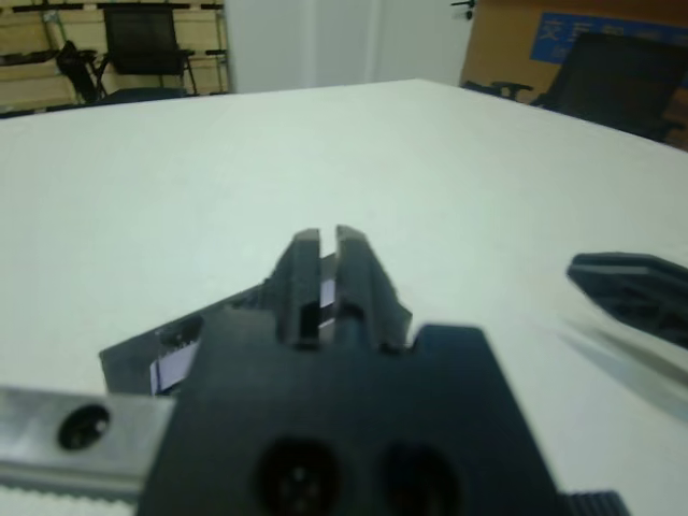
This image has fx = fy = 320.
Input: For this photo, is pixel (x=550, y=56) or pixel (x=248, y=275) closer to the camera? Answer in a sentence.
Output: Pixel (x=248, y=275) sits closer.
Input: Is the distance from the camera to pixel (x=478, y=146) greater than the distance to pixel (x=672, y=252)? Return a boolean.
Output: True
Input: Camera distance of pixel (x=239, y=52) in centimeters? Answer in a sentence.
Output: The camera is 227 centimetres from pixel (x=239, y=52).
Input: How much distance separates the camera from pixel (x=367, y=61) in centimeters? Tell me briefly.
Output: 264 centimetres.
